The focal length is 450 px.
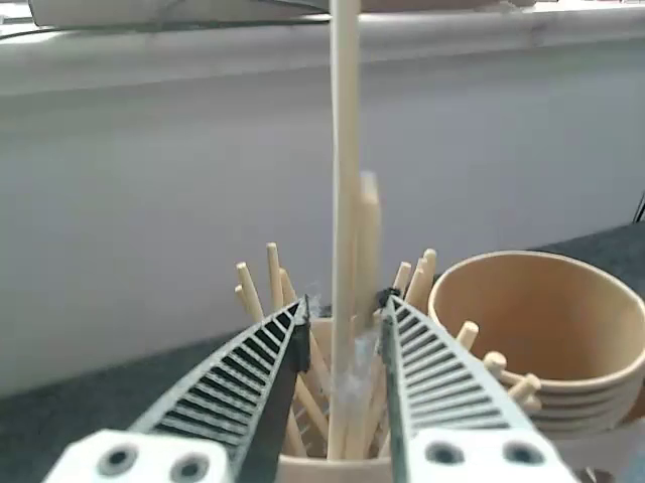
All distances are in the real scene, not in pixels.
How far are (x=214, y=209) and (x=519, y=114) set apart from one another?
0.991 feet

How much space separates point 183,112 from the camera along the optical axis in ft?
1.077

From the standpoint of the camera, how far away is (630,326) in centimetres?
16.6

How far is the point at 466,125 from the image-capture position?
42.5 centimetres

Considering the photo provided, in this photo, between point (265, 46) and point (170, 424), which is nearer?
point (170, 424)

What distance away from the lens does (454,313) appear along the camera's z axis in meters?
0.202

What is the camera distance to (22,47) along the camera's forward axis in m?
0.257

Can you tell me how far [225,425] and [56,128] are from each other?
291 millimetres

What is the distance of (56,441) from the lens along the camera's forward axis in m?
0.341

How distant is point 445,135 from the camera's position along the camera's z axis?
1.384ft

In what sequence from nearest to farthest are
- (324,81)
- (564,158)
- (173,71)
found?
(173,71)
(324,81)
(564,158)

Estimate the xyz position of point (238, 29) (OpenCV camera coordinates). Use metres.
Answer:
(-0.054, -0.135, 0.292)

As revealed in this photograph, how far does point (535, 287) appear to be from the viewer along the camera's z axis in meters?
0.201

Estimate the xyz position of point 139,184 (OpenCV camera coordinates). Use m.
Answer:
(-0.137, -0.042, 0.343)

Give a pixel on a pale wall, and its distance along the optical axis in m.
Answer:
(150, 200), 0.352 m

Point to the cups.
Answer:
(534, 311)

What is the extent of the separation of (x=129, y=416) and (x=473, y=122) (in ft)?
1.277

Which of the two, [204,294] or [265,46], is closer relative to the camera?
[265,46]

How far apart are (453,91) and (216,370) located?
1.202 ft
